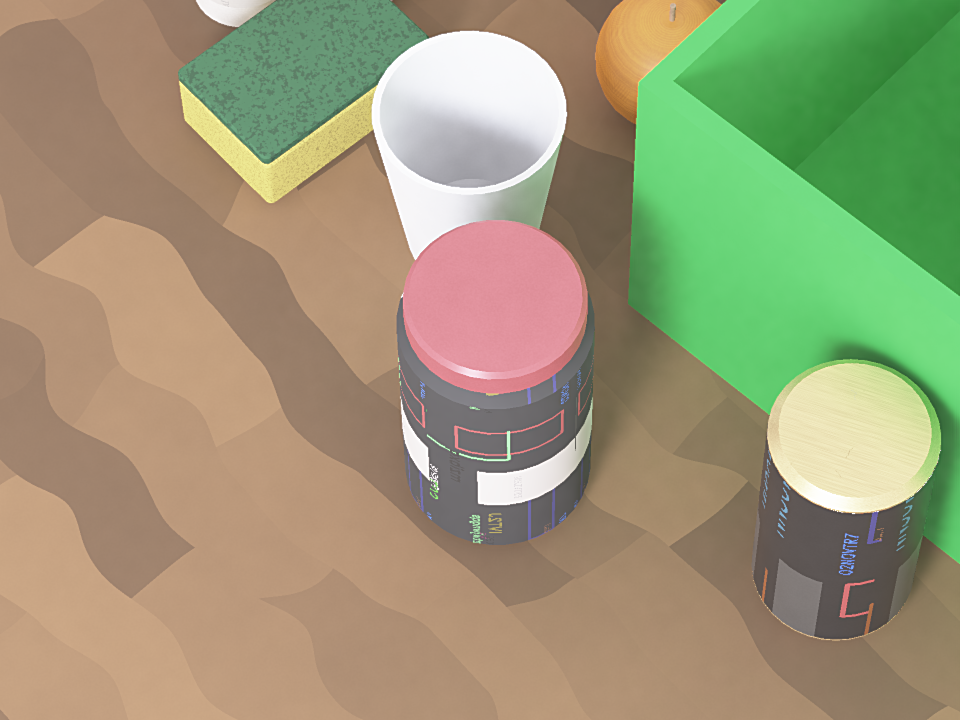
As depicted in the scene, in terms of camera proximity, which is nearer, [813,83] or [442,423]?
[442,423]

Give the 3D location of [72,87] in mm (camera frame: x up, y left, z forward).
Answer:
(120, 179, 1635)

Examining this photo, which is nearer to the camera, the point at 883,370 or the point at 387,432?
the point at 883,370

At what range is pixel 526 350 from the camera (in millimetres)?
1405

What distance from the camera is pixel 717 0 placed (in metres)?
1.654

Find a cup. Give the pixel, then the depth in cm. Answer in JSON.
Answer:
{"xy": [468, 133], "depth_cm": 158.1}

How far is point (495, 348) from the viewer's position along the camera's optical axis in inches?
55.33

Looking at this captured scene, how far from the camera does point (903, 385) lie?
4.653ft

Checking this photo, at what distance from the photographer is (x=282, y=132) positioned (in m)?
1.577

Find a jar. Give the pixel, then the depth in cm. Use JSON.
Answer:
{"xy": [496, 381], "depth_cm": 140.3}

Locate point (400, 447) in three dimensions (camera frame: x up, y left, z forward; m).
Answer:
(-0.036, 0.033, 1.546)

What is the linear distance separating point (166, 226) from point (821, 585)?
0.338 metres

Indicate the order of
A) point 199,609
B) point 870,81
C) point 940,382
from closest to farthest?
1. point 940,382
2. point 199,609
3. point 870,81

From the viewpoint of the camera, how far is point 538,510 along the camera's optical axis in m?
1.498

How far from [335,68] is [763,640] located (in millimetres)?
311

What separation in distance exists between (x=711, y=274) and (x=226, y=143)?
233 millimetres

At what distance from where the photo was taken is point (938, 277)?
1580 mm

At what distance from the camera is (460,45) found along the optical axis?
5.038 feet

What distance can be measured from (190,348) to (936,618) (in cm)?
33.3
